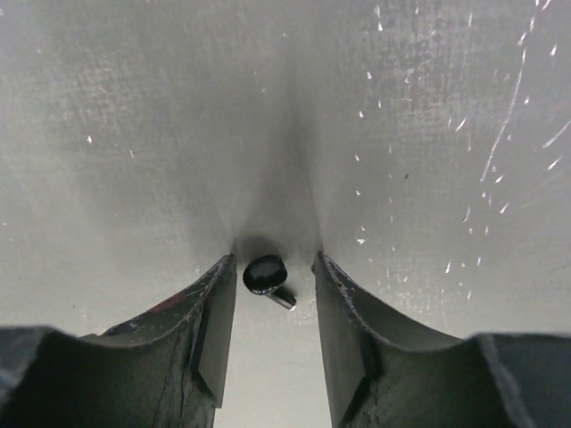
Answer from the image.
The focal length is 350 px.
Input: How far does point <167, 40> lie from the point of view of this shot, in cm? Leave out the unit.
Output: 11
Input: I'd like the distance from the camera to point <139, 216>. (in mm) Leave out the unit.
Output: 142
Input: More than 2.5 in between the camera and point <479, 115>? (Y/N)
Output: Y
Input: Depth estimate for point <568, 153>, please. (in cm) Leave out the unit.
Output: 13
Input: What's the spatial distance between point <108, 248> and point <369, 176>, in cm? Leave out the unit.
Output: 11
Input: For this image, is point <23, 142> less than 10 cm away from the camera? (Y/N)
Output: N
